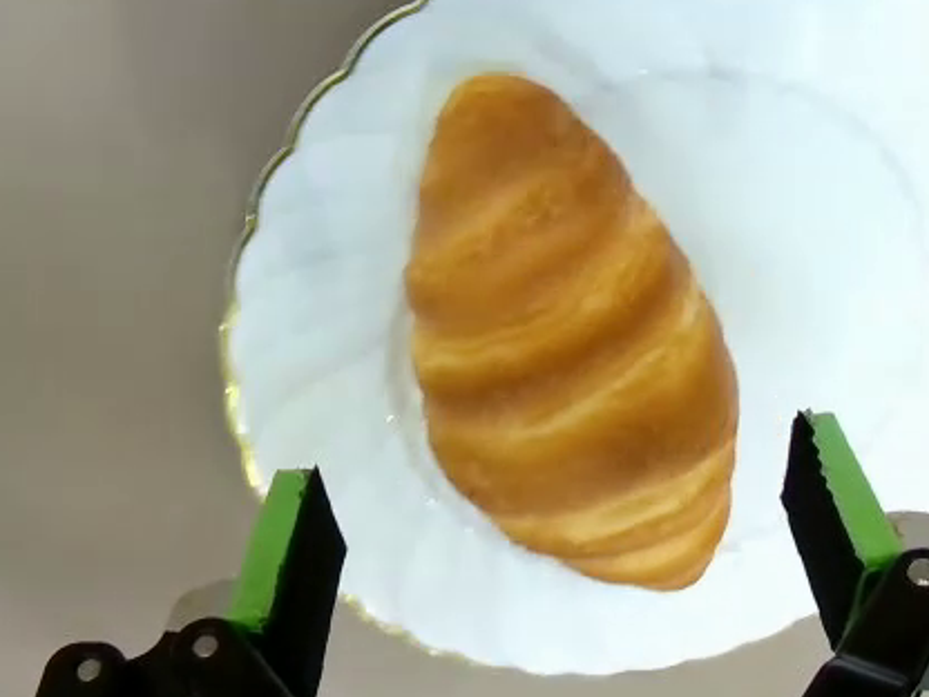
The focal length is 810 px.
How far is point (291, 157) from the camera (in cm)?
16.4
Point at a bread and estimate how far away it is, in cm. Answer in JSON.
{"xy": [561, 331], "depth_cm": 15.0}
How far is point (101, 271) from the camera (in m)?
0.180
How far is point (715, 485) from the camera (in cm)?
17.5
